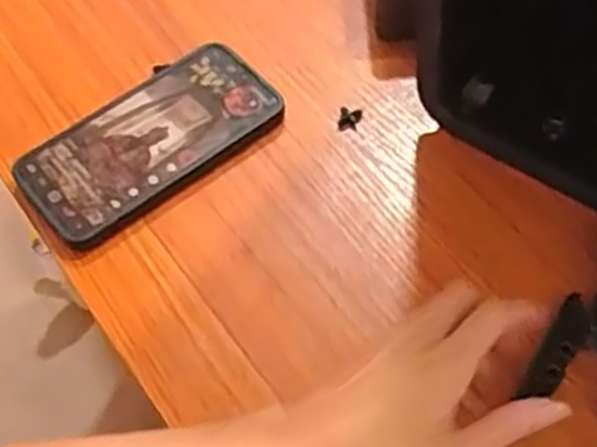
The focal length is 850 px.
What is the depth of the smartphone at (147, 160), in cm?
53.6
